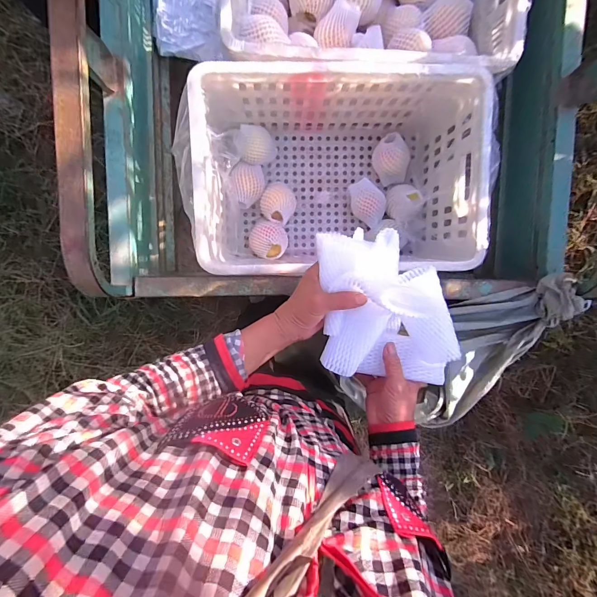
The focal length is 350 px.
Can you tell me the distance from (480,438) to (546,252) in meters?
1.10

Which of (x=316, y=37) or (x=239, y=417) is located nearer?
(x=239, y=417)

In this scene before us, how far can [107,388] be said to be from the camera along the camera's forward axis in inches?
14.40

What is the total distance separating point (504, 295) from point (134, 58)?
872 mm

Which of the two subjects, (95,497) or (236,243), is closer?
(95,497)

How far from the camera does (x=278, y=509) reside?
0.23 m

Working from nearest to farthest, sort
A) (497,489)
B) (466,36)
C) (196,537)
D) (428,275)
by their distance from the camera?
(196,537) → (428,275) → (466,36) → (497,489)

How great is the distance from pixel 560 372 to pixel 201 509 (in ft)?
5.46

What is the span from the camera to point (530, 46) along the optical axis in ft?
2.41

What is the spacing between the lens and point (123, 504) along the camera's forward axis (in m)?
0.20

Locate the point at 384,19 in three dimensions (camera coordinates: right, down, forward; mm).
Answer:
(189, -615, 767)

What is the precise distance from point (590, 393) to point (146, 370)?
168.6 centimetres

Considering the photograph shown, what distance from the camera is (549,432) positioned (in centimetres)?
134.2

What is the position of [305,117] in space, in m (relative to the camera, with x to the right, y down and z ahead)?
(0.015, -0.414, 0.794)

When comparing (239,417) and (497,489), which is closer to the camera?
(239,417)

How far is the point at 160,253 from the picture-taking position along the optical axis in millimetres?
845

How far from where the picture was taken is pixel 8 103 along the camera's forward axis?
3.808 feet

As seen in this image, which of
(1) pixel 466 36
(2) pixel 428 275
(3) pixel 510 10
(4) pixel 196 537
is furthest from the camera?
(1) pixel 466 36

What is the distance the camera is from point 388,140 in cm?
84.5

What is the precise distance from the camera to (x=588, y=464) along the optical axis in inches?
52.61

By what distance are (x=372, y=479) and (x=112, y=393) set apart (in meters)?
0.27

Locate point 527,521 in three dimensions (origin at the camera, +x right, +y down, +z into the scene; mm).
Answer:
(974, 949, 1477)

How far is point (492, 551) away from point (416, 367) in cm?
157.8
